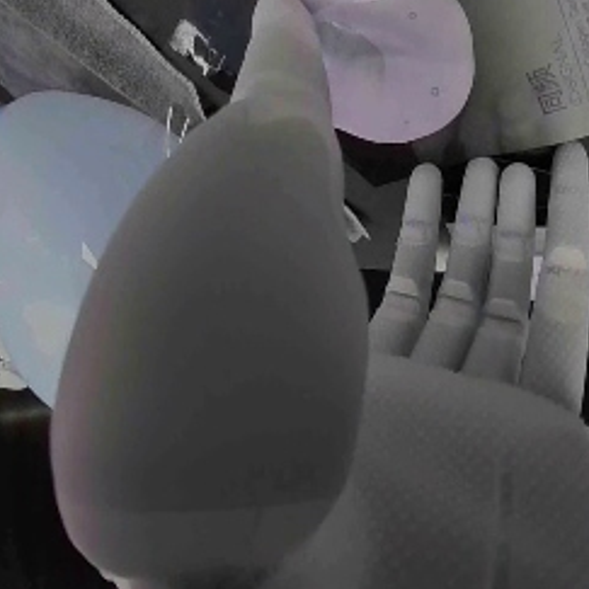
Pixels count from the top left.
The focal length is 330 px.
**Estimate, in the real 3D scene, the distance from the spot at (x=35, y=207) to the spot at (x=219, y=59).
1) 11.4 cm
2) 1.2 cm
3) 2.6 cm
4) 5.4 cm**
1)

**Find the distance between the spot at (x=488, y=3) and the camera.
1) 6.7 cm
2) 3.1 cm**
1)

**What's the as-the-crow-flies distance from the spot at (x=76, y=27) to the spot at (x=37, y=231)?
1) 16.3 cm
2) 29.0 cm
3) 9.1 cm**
3)

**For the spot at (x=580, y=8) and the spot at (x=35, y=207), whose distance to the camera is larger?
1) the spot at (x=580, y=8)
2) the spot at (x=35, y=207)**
2)

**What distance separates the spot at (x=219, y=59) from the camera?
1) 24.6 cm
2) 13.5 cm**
2)

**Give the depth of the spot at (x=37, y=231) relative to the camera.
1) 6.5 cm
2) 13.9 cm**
2)

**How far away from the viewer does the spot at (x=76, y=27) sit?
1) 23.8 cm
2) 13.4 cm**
2)

